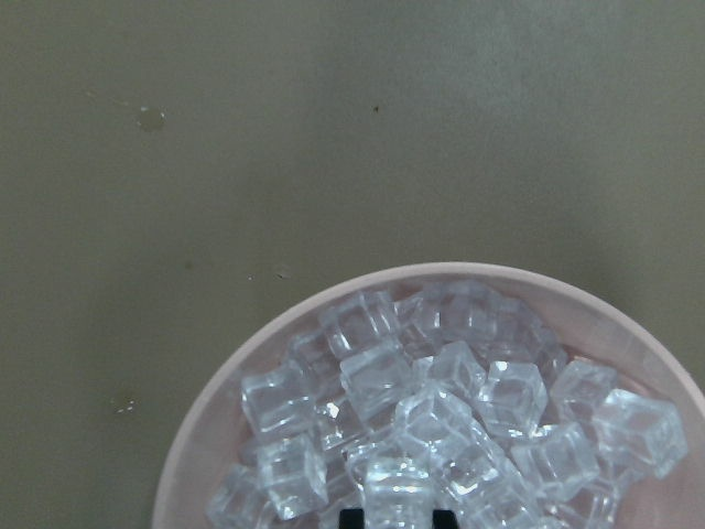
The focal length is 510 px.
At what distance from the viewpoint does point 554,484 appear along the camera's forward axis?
0.21 m

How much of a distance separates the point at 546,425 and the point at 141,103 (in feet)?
0.79

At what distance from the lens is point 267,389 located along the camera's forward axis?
0.20m

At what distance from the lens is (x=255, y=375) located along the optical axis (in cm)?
20.3

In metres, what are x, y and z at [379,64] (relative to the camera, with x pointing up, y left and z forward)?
(0.099, -0.013, 0.255)

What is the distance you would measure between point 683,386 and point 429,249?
12.9cm

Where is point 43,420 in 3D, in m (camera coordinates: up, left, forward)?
(-0.084, 0.166, 0.271)

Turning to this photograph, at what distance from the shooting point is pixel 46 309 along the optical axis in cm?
26.6

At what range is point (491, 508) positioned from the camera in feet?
0.69

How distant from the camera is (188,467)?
18.2 centimetres

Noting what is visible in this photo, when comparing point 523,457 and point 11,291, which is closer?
point 523,457

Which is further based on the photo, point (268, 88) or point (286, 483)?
point (268, 88)

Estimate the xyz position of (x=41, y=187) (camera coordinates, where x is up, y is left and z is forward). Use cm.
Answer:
(3.8, 16.0, 26.1)

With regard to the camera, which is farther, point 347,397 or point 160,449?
point 160,449

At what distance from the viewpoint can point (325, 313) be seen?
0.21m

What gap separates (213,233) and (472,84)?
152mm

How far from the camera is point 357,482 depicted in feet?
0.69

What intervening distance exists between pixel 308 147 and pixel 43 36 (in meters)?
0.14

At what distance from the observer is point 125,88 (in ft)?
0.84

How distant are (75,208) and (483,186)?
209 millimetres
